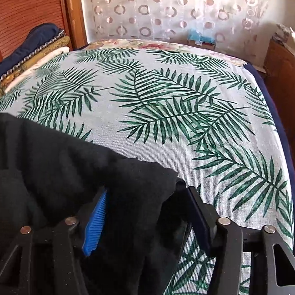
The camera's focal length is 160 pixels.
**Question:** Which is more close to camera, the surface at (105, 70) or the surface at (272, 205)? Answer in a sentence.
**Answer:** It's the surface at (272, 205).

**Question:** How far away from the viewer does the surface at (136, 265) sit? Round it. Answer in a sentence.
**Answer:** That's 9cm.

**Question:** Taking 20cm as the threshold, is the surface at (143, 212) beyond it from the camera? Reply YES or NO.
**Answer:** NO

**Question:** Please tell me the depth of the surface at (249, 189) as seen from the camera. Round it. Tell me briefly.
**Answer:** About 14cm from the camera.

**Question:** I'm trying to figure out if the surface at (226, 221) or the surface at (140, 41) is closer to the camera. Which? Answer in a sentence.
**Answer:** I'd say the surface at (226, 221).

